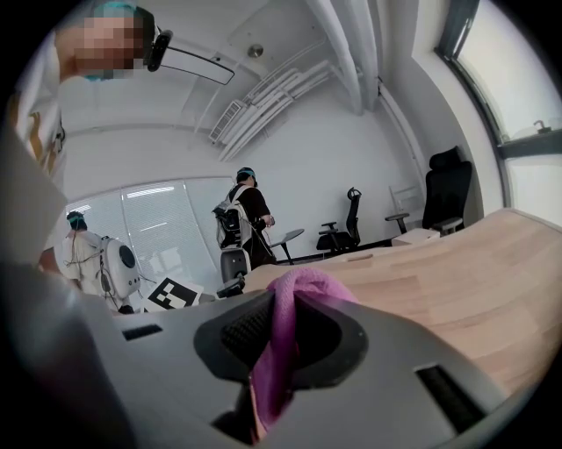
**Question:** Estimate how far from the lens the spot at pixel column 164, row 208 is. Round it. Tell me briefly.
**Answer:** The estimated depth of the spot at pixel column 164, row 208 from the camera is 168cm.

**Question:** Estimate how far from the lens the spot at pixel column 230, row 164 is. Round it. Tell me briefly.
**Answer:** The estimated depth of the spot at pixel column 230, row 164 from the camera is 275cm.

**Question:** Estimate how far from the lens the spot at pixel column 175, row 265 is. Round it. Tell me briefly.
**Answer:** The estimated depth of the spot at pixel column 175, row 265 from the camera is 165cm.

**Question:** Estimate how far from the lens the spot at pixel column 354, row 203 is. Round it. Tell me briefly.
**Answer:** The estimated depth of the spot at pixel column 354, row 203 from the camera is 154cm.

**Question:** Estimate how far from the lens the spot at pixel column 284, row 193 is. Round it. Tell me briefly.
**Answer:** The estimated depth of the spot at pixel column 284, row 193 from the camera is 244cm.

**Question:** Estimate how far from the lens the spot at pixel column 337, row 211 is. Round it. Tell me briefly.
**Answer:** The estimated depth of the spot at pixel column 337, row 211 from the camera is 200cm.

